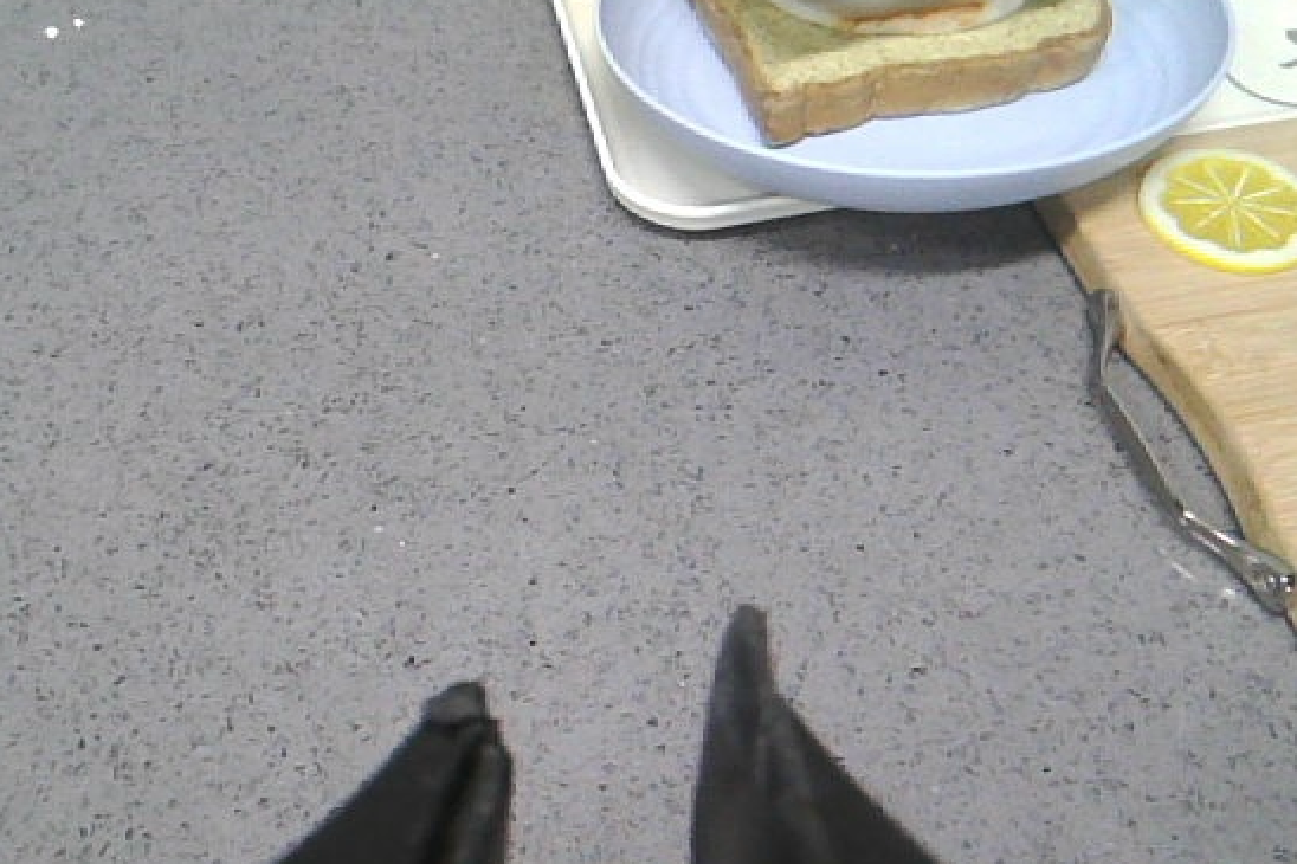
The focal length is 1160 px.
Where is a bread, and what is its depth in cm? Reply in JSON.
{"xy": [805, 76], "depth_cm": 40.0}
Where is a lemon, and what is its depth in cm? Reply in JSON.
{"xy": [1231, 211], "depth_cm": 38.3}
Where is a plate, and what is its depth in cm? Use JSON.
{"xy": [1097, 112], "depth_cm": 41.3}
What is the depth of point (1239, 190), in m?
0.389
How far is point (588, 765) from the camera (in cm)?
29.8
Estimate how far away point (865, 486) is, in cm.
34.7
